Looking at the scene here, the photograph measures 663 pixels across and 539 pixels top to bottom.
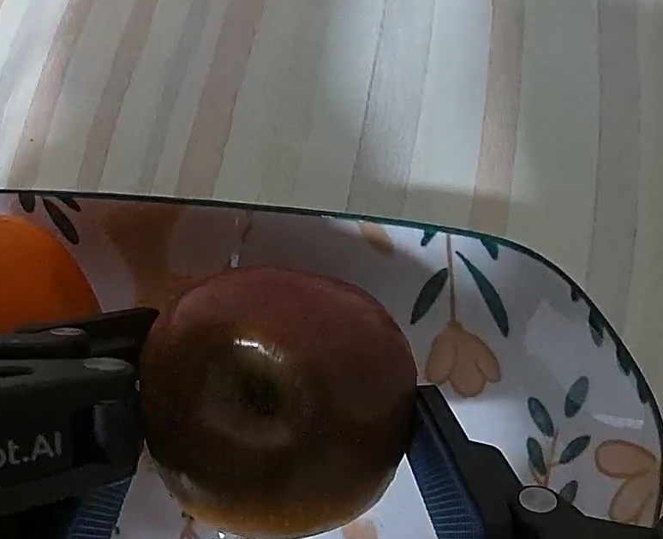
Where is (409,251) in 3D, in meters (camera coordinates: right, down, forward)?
(0.020, -0.004, 0.134)

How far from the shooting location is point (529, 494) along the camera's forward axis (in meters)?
0.08

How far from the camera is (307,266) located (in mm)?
141

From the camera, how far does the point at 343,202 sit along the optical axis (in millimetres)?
164

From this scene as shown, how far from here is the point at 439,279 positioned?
5.37 inches

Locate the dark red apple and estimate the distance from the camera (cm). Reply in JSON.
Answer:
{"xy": [276, 406], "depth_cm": 9.3}

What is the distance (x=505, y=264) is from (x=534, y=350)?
0.083 ft

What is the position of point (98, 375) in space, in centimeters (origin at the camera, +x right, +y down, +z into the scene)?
(-3.5, 1.6, 7.3)

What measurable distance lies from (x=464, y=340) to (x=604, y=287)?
0.05 m

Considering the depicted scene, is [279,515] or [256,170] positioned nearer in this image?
[279,515]

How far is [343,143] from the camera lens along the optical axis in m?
0.17

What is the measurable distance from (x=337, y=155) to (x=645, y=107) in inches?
4.22

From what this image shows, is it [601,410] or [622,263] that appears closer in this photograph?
[601,410]

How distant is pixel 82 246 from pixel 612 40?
19.3 cm

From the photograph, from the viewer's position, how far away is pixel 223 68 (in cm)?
17.7

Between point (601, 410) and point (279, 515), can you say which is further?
point (601, 410)

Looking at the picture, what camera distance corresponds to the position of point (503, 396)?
0.458 ft

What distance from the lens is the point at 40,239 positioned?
0.12 m
